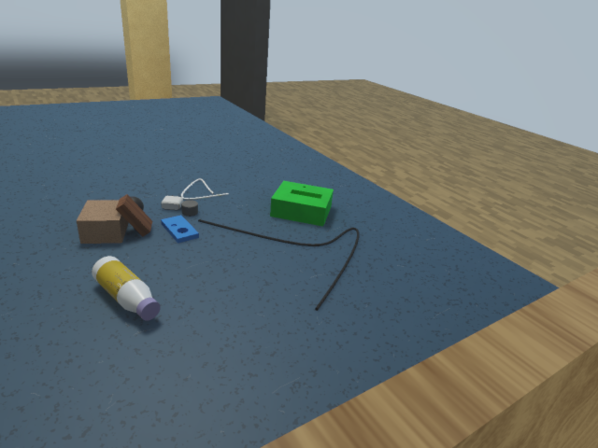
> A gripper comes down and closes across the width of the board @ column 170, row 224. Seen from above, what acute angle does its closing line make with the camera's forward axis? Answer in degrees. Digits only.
54
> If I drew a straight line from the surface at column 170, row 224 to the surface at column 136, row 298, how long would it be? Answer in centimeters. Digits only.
26.3
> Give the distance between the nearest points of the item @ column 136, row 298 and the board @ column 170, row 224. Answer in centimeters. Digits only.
12.9
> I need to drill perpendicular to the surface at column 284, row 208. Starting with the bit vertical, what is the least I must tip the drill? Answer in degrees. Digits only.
90
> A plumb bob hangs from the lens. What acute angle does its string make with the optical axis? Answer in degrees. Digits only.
61
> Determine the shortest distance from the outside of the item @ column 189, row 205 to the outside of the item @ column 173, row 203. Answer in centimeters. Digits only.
0.6
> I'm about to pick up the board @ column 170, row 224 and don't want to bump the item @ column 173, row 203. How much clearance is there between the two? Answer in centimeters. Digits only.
3.8
